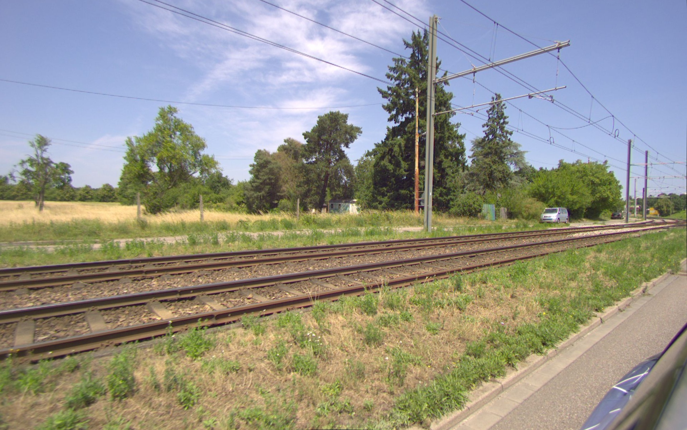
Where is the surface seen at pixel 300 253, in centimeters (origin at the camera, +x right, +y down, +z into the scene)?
(-120, 126, 1095)

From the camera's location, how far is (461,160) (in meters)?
42.2

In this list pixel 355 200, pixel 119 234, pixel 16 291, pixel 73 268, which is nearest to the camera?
pixel 16 291

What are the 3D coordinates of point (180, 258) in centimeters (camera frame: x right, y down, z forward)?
(-395, 114, 888)

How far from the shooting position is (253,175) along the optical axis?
59.2 meters

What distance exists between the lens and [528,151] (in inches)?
2665

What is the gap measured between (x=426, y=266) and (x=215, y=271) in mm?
5023

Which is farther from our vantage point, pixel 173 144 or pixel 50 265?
pixel 173 144

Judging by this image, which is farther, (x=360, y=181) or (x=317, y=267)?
(x=360, y=181)

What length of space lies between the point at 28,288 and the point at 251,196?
5253 cm

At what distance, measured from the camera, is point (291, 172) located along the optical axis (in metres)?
60.2

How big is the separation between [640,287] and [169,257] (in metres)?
10.1

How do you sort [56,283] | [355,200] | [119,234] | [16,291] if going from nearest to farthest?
[16,291] < [56,283] < [119,234] < [355,200]

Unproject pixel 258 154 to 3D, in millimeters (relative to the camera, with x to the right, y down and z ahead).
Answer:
(-13165, -8746, 57828)

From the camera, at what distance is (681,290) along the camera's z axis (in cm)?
693

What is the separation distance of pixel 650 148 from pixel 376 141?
191 feet

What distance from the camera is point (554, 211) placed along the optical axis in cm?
4166

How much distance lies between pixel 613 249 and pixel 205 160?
33308 mm

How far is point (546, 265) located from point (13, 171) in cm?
5523

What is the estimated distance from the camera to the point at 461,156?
42267mm

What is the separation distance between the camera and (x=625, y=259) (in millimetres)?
8507

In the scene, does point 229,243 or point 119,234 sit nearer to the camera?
point 229,243

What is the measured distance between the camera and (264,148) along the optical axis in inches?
2327
